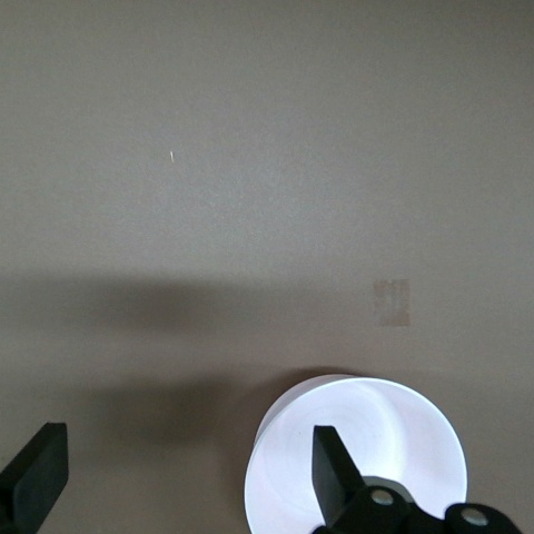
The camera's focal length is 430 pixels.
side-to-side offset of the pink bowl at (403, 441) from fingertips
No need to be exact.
124 mm to the right.

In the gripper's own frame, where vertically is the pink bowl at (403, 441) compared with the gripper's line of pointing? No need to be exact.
50 mm down.

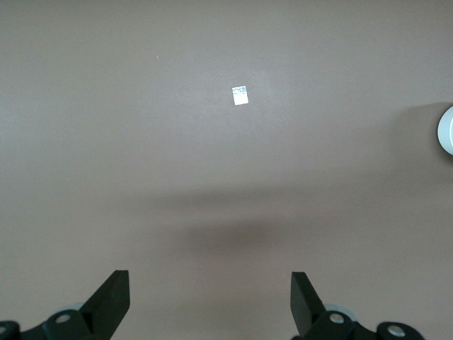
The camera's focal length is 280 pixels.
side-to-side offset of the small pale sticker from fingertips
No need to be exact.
32 mm to the right.

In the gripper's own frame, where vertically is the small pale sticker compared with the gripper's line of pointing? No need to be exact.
171 mm up.

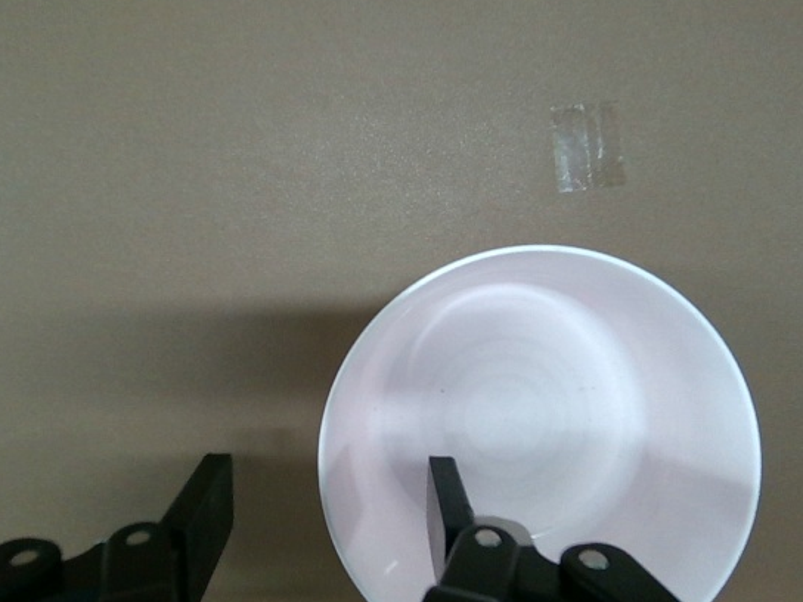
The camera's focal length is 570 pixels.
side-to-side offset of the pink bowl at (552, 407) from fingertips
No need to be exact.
75 mm to the right.

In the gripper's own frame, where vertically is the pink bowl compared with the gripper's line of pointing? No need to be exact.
11 mm up.

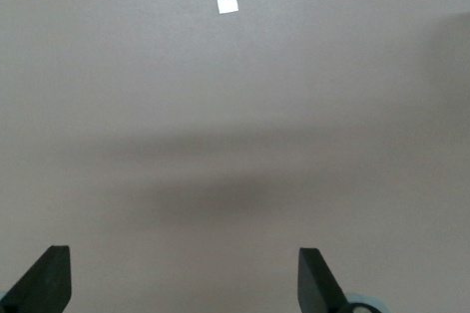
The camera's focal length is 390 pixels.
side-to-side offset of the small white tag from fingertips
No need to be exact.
32 mm to the right.

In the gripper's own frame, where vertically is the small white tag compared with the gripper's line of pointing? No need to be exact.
170 mm up.

